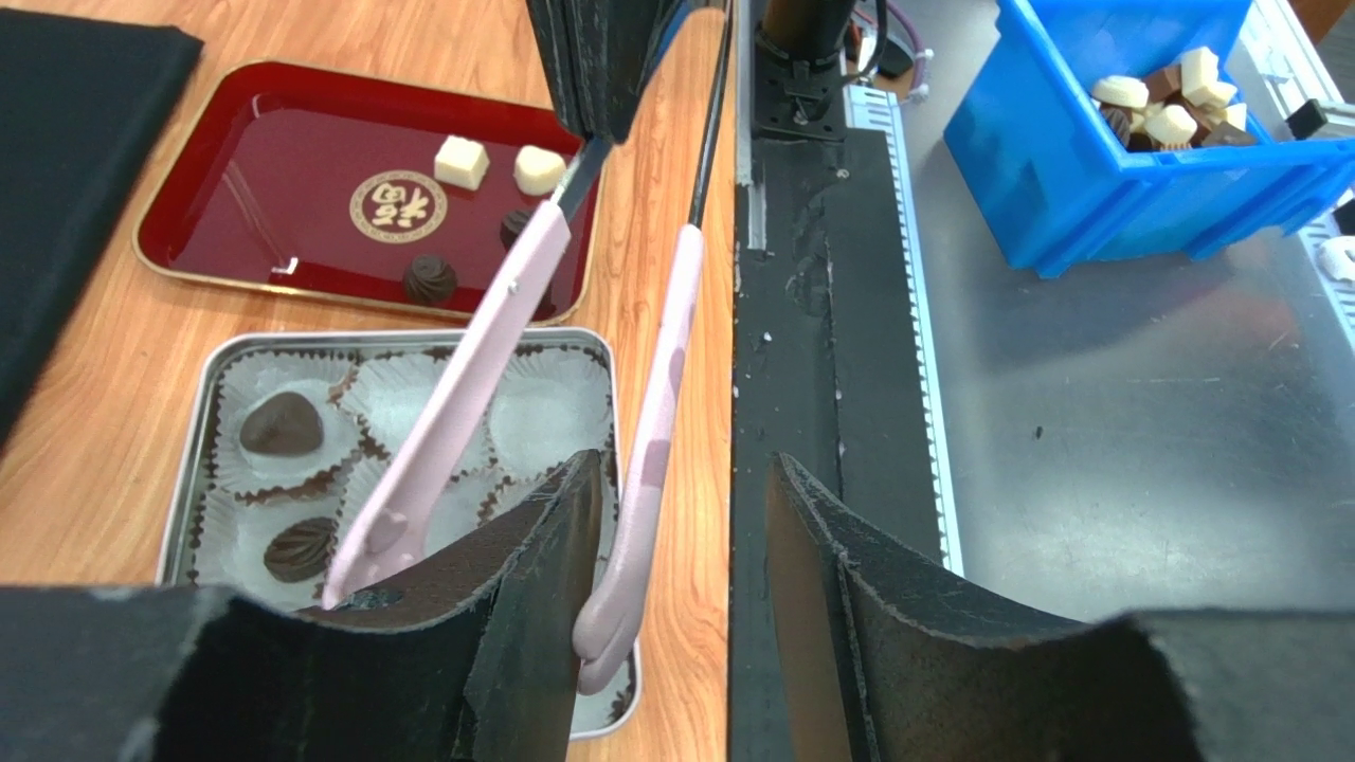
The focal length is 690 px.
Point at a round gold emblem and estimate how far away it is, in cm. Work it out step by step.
Position in the image: (397, 204)
Opposite edges: (349, 207), (447, 207)
Size in the image = 447 - 349 = 98 px
True size ≈ 5.6 cm
Distance from the camera = focal length * true size / size in the image = 690 * 5.6 / 98 = 39.4 cm
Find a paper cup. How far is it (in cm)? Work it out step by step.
Position in the image: (266, 374)
Opposite edges: (272, 353), (292, 488)
Size in the image = sqrt((292 - 272)^2 + (488 - 353)^2) = 136 px
True size ≈ 6.5 cm
Distance from the camera = focal length * true size / size in the image = 690 * 6.5 / 136 = 33.0 cm
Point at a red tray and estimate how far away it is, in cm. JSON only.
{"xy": [312, 139], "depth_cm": 42.7}
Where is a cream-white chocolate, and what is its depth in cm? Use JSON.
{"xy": [538, 167], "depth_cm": 42.9}
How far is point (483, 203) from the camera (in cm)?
42.6
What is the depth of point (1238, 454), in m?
0.439
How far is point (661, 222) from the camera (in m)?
0.447
